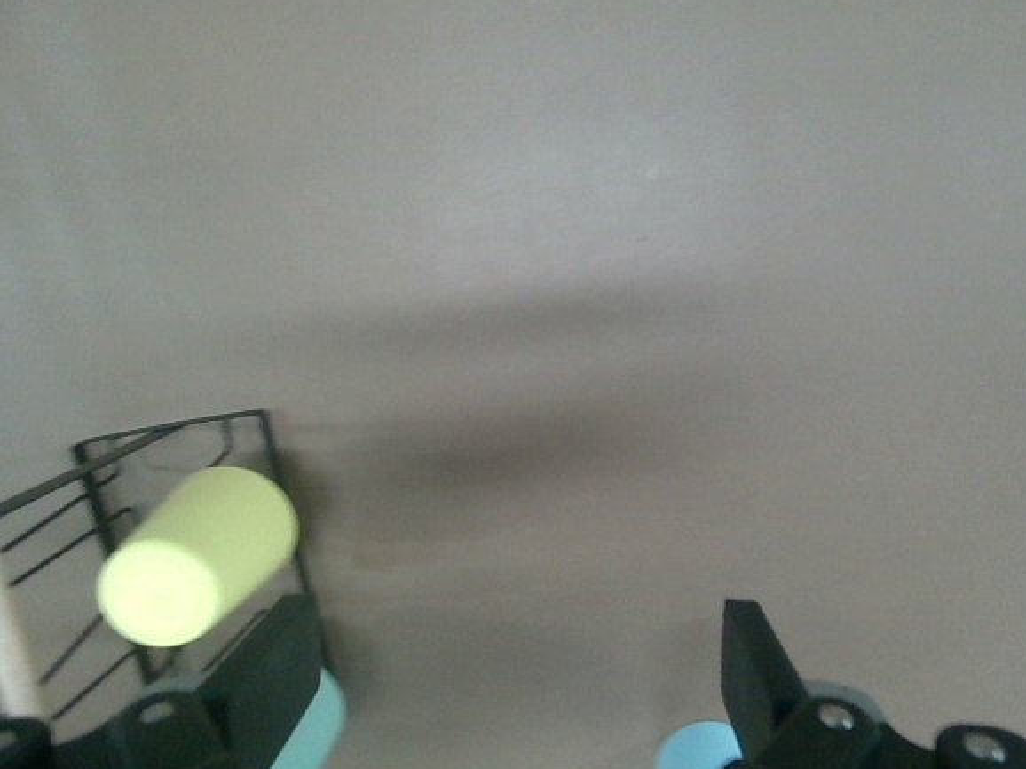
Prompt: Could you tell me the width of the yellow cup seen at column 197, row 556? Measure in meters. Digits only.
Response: 0.067

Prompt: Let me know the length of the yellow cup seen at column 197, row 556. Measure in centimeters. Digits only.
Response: 11.0

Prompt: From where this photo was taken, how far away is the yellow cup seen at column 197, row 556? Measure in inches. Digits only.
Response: 13.1

